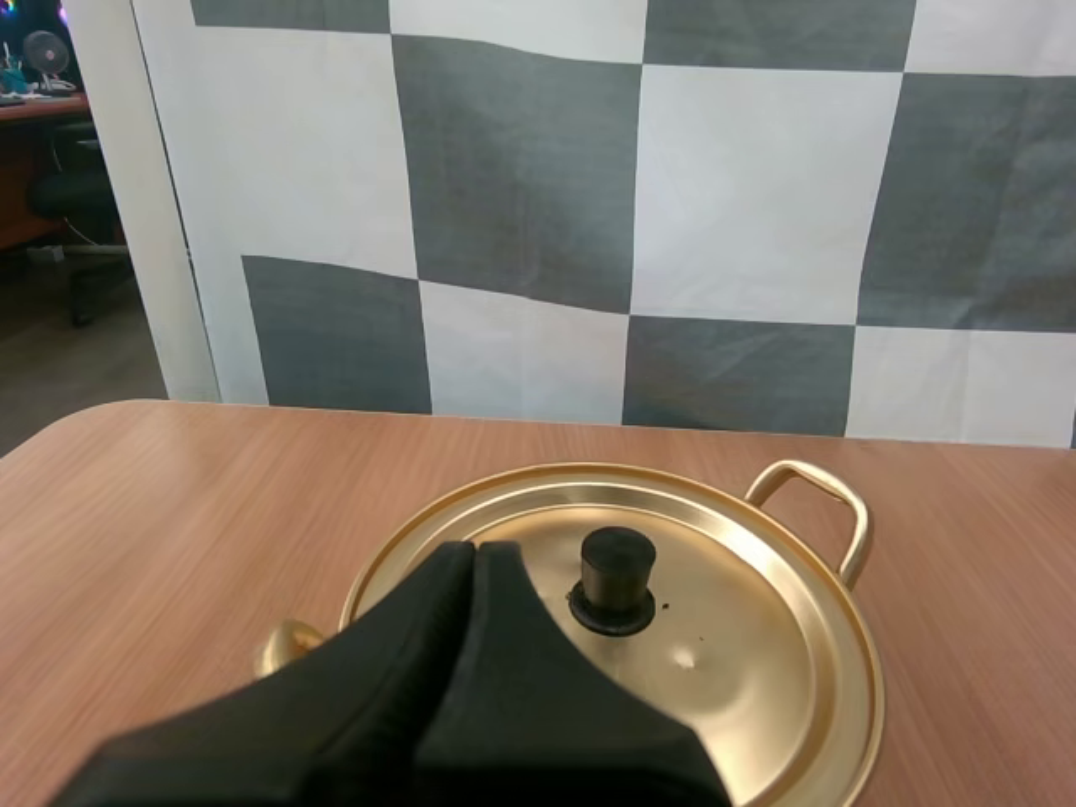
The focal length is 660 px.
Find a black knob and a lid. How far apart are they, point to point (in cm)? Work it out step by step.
Black knob: pixel (611, 601), depth ≈ 22.0 cm
Lid: pixel (742, 638), depth ≈ 21.6 cm
Difference across the image ≈ 4.5 cm
Depth difference = 22.0 − 21.6 = 0.4 cm
Straight-line distance = √(difference across the image² + depth difference²) = √(4.5² + 0.4²) = 4.5 cm
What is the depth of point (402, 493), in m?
0.39
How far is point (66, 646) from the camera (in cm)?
28.5
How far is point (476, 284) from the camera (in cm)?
46.1
